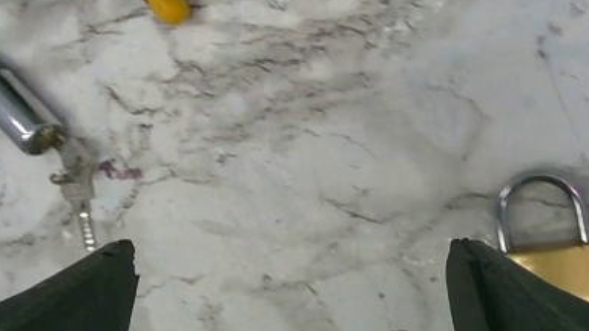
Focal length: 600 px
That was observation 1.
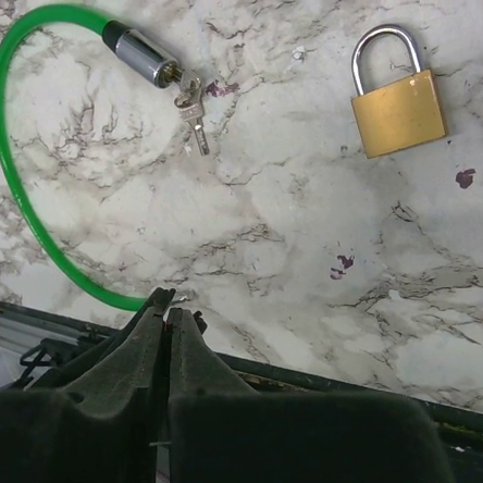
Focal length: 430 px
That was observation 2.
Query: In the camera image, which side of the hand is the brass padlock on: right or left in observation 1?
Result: right
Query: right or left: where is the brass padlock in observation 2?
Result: right
